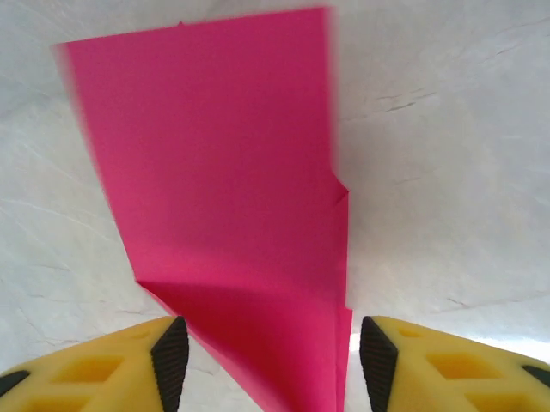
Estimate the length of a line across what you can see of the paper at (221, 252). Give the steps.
Actual size ~ 15.7 cm
Endpoints: (193, 24), (237, 381)
Size in pixels = sqrt((237 - 193)**2 + (381 - 24)**2) = 360 px
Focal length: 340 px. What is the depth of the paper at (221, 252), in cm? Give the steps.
Depth = focal length * actual size / size in pixels = 340 * 15.7 / 360 = 14.8 cm
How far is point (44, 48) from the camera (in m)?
0.154
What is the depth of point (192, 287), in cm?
15.4
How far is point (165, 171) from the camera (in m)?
0.147
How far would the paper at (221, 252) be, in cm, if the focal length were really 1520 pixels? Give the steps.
Depth = focal length * actual size / size in pixels = 1520 * 15.7 / 360 = 66.3 cm
